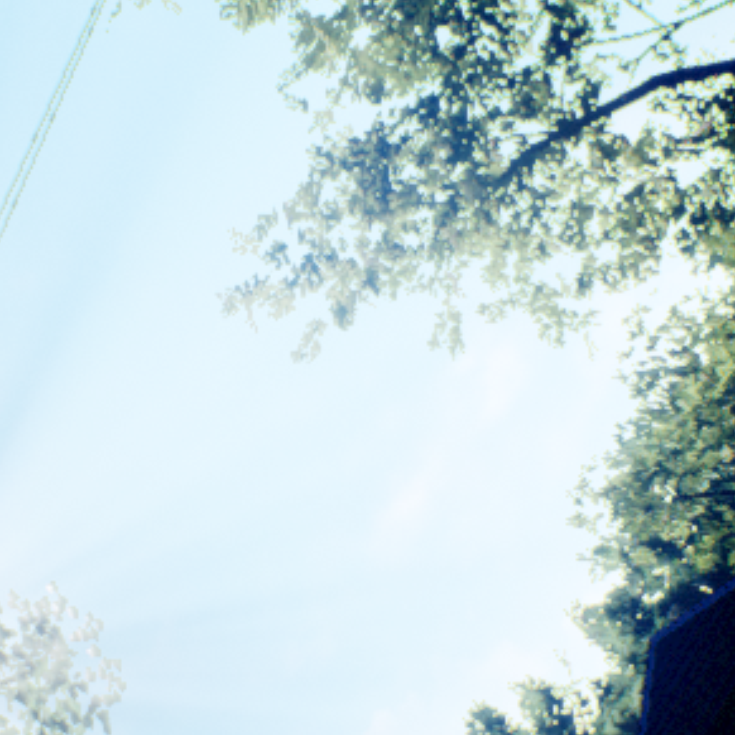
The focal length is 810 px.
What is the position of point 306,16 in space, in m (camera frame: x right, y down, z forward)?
(-1.49, -7.51, 18.47)

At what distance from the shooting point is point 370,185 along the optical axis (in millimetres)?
21818

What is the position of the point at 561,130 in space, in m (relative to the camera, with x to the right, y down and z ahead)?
(4.90, -6.07, 22.89)

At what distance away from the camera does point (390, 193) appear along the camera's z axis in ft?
75.4

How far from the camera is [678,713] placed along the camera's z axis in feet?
73.1

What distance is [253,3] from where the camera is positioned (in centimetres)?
2018

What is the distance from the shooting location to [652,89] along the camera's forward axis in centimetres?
2055

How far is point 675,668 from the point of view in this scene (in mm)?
22582

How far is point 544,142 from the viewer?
2322 centimetres

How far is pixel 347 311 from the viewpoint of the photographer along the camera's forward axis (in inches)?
894

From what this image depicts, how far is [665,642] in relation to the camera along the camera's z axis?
22861 millimetres
